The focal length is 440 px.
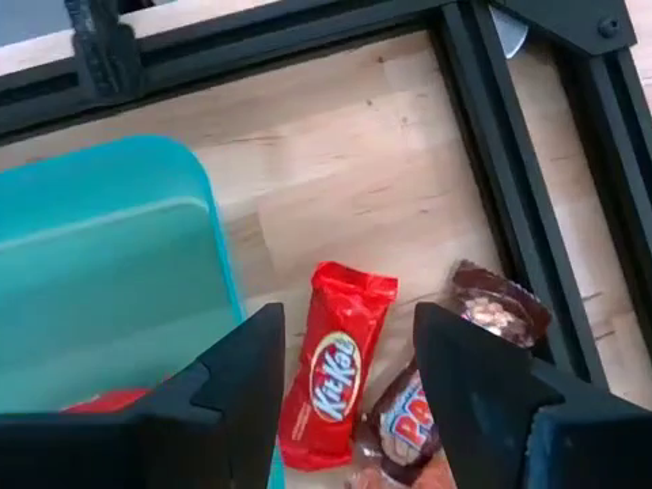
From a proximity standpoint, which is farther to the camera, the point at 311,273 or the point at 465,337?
the point at 311,273

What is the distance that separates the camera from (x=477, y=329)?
0.089m

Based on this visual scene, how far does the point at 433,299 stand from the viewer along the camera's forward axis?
0.669ft

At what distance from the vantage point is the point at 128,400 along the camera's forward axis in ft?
0.587

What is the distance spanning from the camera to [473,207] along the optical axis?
207mm

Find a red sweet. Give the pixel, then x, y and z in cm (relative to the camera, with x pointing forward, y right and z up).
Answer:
(106, 400), at (18.3, -9.3, -6.6)

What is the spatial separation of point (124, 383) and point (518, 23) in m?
0.238

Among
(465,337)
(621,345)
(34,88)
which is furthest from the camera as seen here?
(621,345)

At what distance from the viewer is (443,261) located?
0.205 meters

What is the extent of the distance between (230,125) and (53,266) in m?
0.101

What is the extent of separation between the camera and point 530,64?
21.1cm

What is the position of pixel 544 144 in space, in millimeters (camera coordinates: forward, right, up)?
(210, 103, 47)

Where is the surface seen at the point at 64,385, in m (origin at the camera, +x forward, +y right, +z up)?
(0.188, -0.114, -0.061)

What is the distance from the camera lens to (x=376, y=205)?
0.204m

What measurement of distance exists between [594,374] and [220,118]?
0.198 m

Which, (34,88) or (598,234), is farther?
(598,234)

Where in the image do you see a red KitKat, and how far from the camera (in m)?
[336, 367], 0.189 m

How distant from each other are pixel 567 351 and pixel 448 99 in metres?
0.125

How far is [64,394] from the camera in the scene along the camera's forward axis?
0.188 meters
